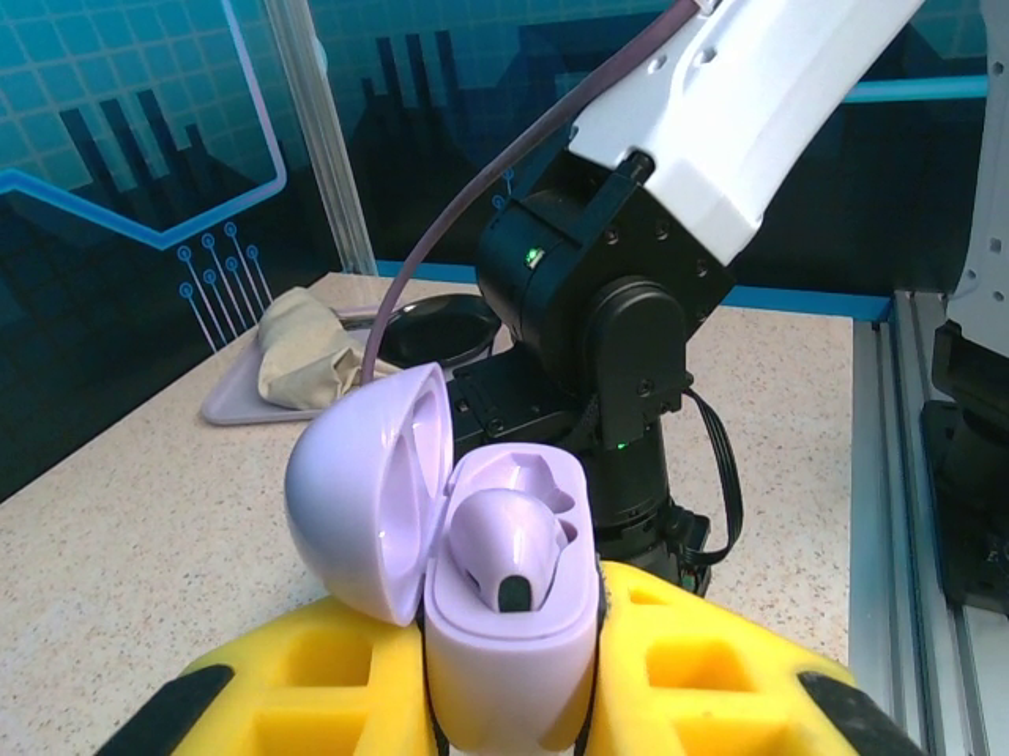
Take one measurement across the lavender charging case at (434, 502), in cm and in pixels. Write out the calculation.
True size ~ 4.4 cm
Opposite edges: (348, 396), (590, 695)
Size in pixels = sqrt((590 - 348)**2 + (695 - 396)**2) = 385 px
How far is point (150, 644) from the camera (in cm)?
41.9
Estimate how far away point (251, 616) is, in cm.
42.7
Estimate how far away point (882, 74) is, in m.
0.573
